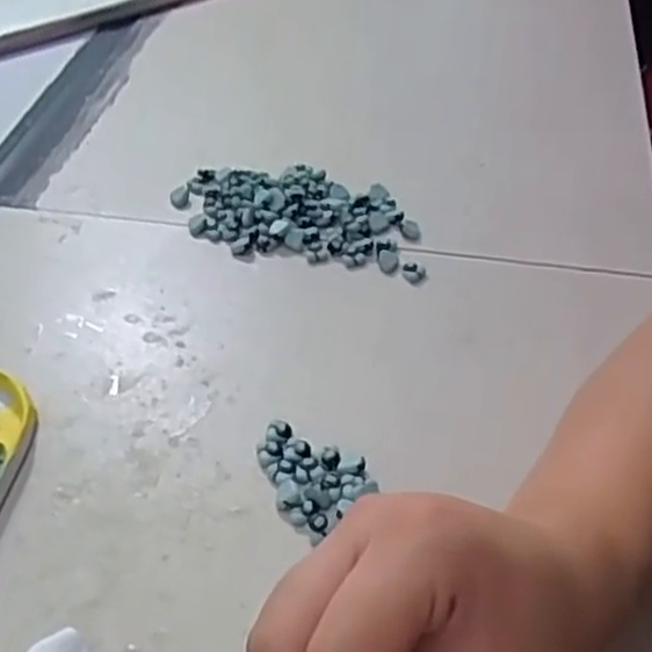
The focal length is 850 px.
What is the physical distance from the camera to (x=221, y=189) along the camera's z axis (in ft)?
1.730

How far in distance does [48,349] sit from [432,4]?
2.285ft

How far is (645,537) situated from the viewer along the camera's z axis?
25.3 cm

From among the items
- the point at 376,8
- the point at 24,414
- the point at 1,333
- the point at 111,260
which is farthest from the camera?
the point at 376,8

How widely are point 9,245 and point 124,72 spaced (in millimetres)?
224

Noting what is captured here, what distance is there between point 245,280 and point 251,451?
0.411 feet

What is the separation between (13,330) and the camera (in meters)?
0.440

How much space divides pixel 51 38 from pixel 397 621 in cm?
62.4

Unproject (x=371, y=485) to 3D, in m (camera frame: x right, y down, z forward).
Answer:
(0.019, 0.069, 0.362)

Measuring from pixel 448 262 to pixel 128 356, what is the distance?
0.186 meters

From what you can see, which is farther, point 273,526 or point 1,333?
point 1,333

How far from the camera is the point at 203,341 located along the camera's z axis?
1.431 ft

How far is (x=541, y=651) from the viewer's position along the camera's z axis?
213 mm

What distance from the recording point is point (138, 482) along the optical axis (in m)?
0.369

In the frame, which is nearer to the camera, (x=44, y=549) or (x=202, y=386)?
(x=44, y=549)

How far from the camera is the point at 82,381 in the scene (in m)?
0.417

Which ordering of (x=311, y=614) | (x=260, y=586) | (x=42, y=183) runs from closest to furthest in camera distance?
(x=311, y=614) < (x=260, y=586) < (x=42, y=183)

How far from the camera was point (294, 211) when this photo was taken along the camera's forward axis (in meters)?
0.503

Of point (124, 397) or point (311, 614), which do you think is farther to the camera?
point (124, 397)

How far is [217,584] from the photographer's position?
33.3 cm

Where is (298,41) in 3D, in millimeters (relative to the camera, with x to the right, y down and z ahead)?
(-28, -282, 856)

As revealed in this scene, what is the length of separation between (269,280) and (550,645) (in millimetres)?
292

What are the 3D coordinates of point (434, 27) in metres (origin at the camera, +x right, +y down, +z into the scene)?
(0.121, -0.335, 0.977)
